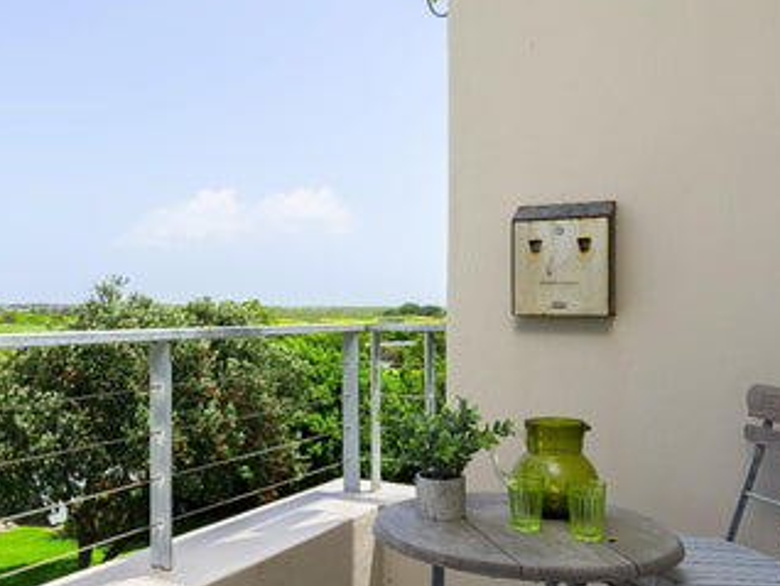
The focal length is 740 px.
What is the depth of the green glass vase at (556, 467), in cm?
181.3
